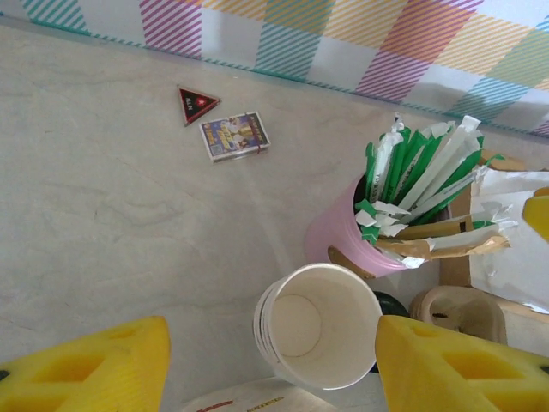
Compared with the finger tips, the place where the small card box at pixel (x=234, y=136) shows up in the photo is higher.
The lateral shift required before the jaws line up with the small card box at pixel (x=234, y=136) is 4.9 centimeters left.
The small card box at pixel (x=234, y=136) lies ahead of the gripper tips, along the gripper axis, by 39.7 centimeters.
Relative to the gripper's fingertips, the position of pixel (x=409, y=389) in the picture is lower.
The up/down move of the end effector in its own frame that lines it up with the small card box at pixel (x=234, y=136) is 4.6 centimeters down.
